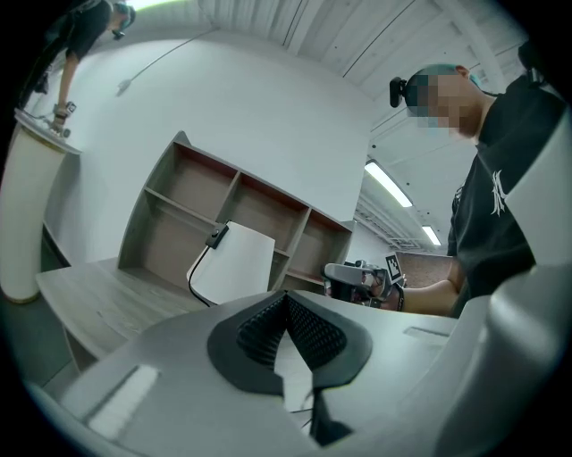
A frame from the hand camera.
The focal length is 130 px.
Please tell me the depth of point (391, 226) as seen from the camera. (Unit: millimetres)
3312

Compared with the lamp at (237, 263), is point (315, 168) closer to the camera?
Nope

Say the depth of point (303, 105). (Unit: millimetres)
732

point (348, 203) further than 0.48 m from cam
Yep

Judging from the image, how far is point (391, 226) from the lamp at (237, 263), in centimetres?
435.9

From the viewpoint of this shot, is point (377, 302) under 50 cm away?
Yep

